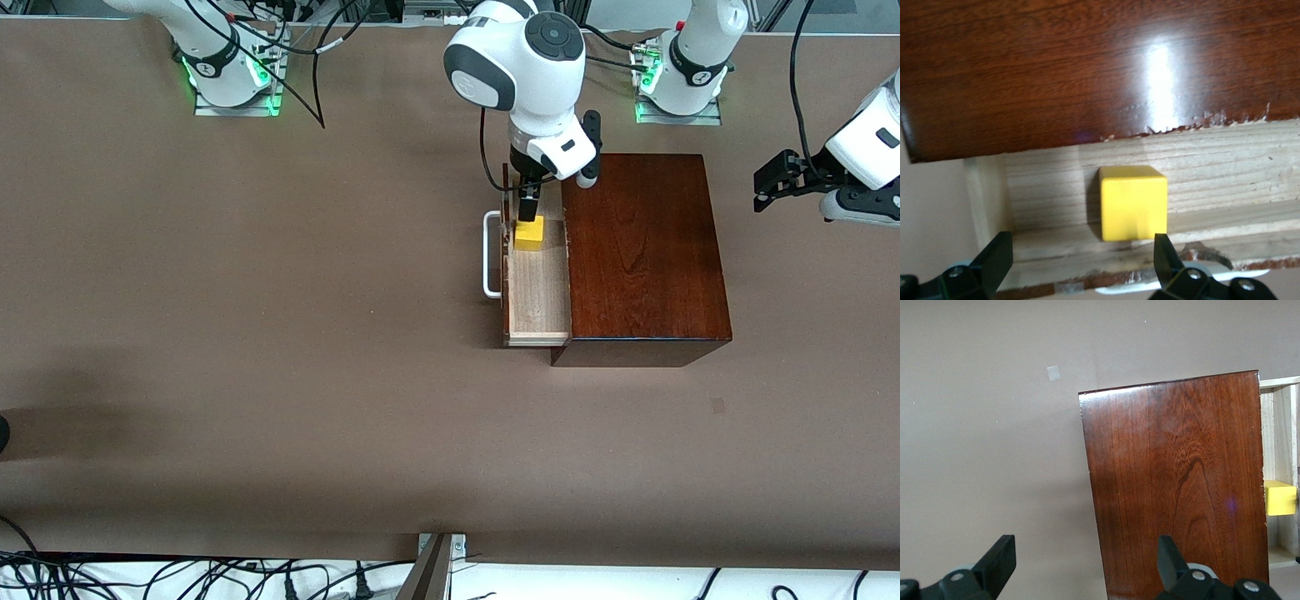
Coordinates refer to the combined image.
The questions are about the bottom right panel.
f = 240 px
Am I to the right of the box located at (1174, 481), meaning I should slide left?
No.
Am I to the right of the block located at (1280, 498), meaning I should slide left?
No.
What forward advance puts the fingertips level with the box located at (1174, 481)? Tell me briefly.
About 0.187 m along the axis.
